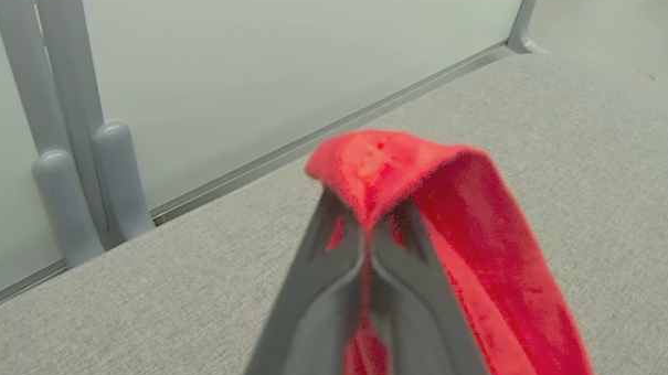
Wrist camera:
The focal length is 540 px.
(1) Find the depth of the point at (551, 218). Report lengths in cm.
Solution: ~37.9 centimeters
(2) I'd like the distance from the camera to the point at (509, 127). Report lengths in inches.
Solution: ~18.3 inches
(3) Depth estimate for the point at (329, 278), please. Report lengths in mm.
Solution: ~77 millimeters
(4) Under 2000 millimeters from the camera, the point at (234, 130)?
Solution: yes
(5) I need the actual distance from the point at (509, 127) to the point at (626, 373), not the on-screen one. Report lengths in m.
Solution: ~0.228 meters
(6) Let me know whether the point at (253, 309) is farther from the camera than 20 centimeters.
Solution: yes
